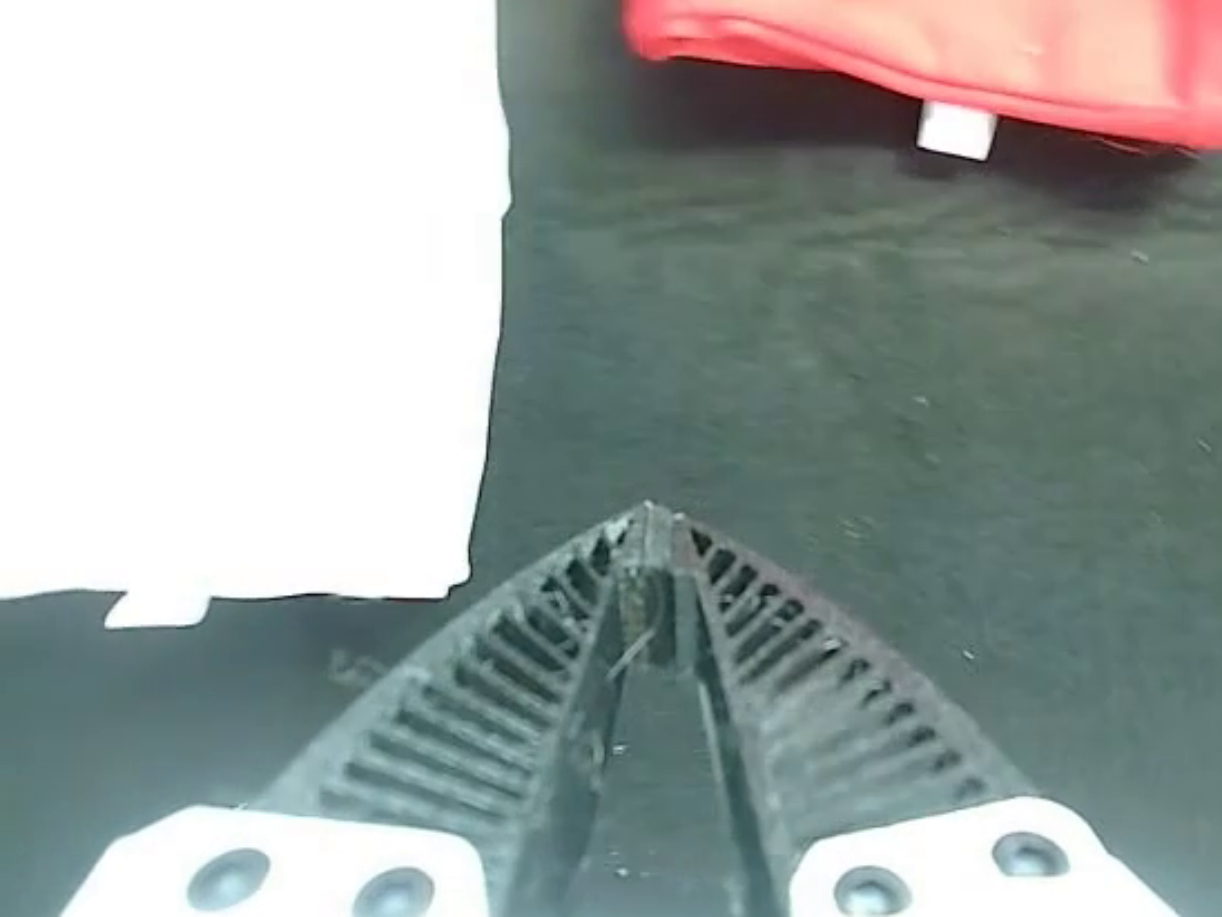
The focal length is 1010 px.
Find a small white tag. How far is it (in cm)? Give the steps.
Location: (957, 130)
Edge pixels: (920, 123), (992, 139)
Span in the image = sqrt((992 - 920)**2 + (139 - 123)**2) = 74 px
Physical span ~ 2.0 cm
Distance = focal length * physical span / span in the image = 1010 * 2.0 / 74 = 27.3 cm
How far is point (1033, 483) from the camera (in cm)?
25.3
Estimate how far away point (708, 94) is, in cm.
25.6
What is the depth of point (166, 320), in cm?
23.5
